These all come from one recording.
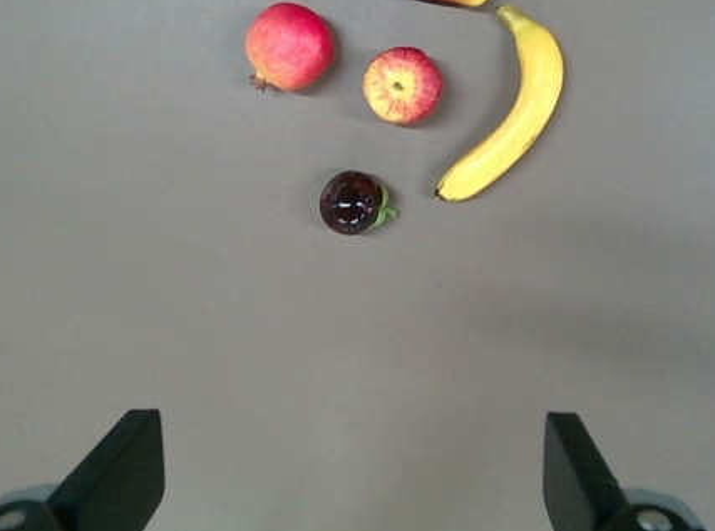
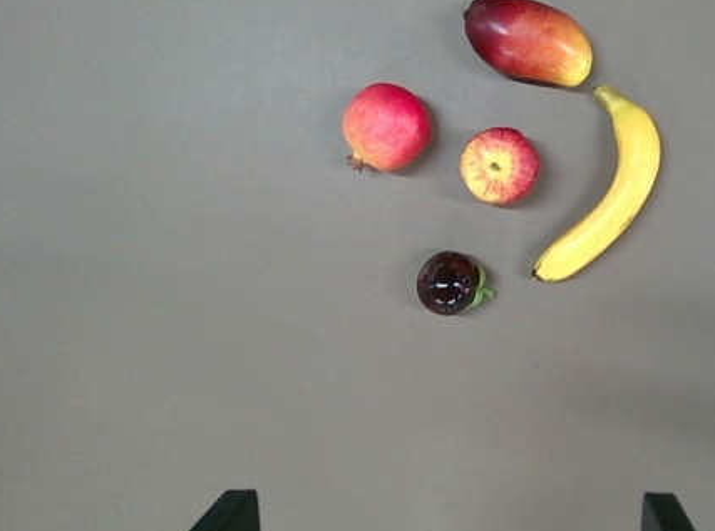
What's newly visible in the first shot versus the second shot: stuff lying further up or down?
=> Down.
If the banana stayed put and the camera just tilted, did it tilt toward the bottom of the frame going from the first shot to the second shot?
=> No.
